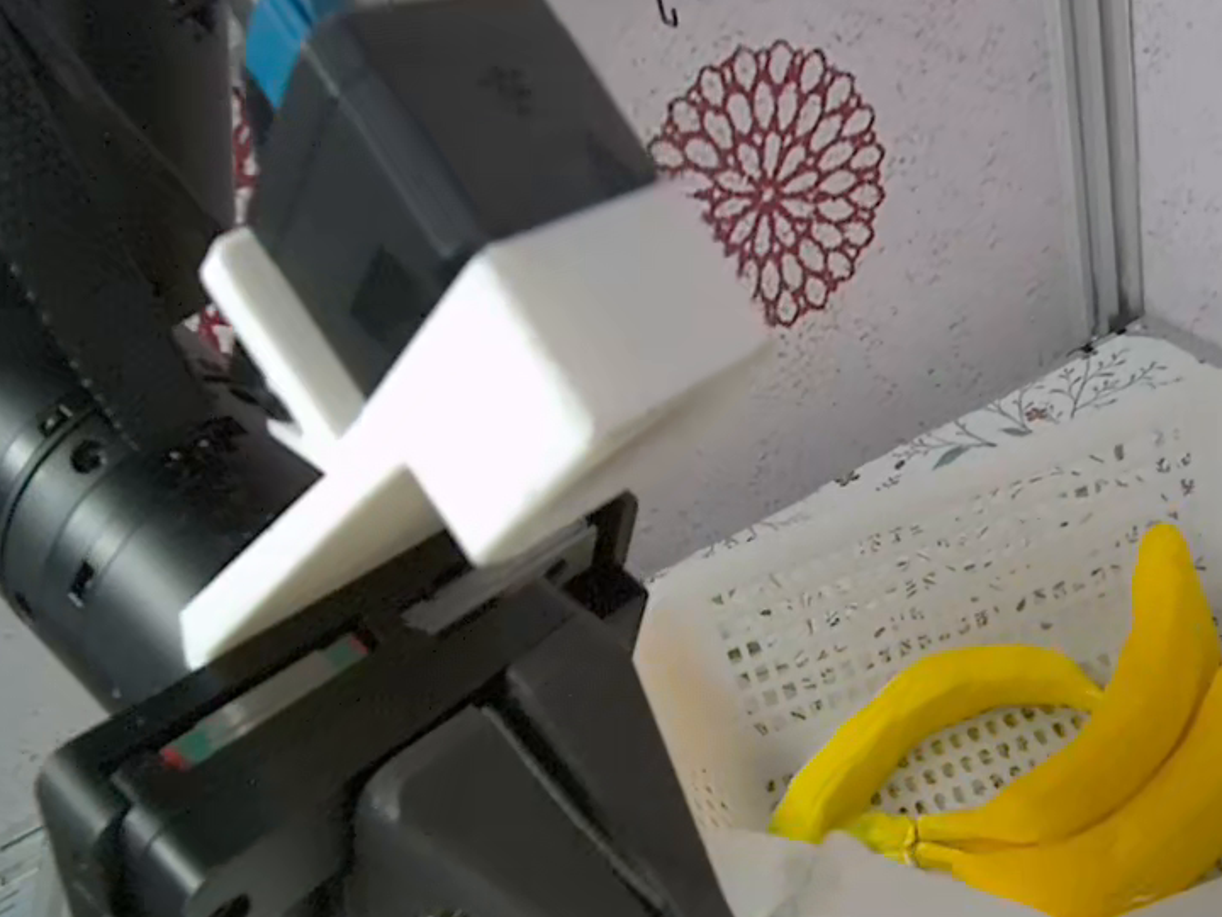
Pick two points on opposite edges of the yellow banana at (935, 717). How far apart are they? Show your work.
Actual size ≈ 14.8 cm
Edge pixels: (788, 786), (1066, 658)
Apparent size = √((1066 − 788)² + (786 − 658)²) = 306 px
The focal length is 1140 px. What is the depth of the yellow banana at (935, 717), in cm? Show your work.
Depth = focal length × actual size ÷ apparent size = 1140 × 14.8 ÷ 306 = 55.1 cm
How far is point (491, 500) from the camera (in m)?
0.117
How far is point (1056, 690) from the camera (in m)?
0.552
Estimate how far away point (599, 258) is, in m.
0.114
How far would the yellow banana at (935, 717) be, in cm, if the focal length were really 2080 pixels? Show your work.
Depth = focal length × actual size ÷ apparent size = 2080 × 14.8 ÷ 306 = 100.6 cm
